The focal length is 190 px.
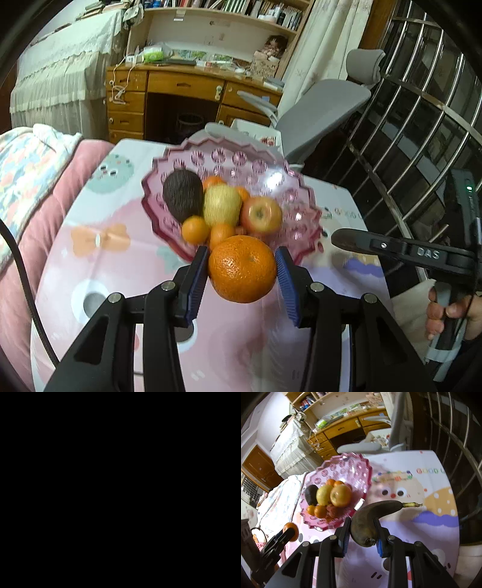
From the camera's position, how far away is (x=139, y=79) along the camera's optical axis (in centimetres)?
83.2

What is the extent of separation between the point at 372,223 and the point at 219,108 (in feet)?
3.36

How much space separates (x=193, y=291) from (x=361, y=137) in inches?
33.60

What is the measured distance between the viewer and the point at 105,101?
904mm

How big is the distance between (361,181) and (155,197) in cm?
72.4

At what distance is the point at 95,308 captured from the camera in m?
0.15

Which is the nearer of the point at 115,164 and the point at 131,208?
the point at 131,208

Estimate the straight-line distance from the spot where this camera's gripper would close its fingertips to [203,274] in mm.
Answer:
43

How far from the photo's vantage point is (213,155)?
0.35 m

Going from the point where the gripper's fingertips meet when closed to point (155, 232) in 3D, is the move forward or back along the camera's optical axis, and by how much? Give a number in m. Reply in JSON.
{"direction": "forward", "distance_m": 0.055}

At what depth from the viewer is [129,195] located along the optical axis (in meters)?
0.29

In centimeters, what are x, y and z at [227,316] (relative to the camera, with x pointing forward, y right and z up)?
(20.9, -1.7, -14.5)

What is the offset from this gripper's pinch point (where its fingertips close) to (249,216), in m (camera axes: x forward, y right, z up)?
(0.131, 0.013, 0.019)

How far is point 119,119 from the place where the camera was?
1025 millimetres

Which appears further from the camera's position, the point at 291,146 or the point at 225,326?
the point at 291,146

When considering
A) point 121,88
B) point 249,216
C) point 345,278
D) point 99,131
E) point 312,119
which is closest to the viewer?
point 249,216

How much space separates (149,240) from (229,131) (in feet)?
1.18

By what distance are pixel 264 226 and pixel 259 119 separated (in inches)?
39.84

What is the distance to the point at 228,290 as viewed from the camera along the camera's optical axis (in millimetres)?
94

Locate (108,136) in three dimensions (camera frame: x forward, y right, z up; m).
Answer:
(1.154, -1.071, 0.551)

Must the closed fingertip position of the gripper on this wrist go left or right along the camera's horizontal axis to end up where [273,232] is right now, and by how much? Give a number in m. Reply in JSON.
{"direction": "right", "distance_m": 0.049}

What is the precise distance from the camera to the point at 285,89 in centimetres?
86.0

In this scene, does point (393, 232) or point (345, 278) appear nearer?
point (345, 278)

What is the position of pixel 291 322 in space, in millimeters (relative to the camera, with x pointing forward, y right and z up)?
(221, 73, -169)

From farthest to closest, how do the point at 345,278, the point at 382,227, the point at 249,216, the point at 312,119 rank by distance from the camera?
the point at 312,119 > the point at 382,227 > the point at 345,278 > the point at 249,216

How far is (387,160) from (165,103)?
151.4 centimetres

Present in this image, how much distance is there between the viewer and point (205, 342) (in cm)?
17.8
